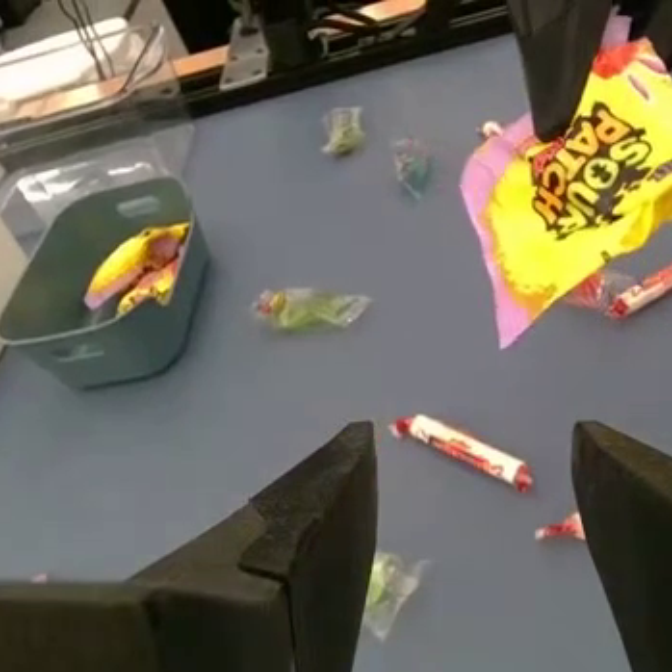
Q: How far left or right of the fingertips is the teal bin @ (x=124, y=357)? A rough figure will do.
A: left by 19 cm
Q: How far must the end effector move forward until its tips are level with the teal bin @ (x=124, y=357)? A rough figure will do.
A: around 26 cm
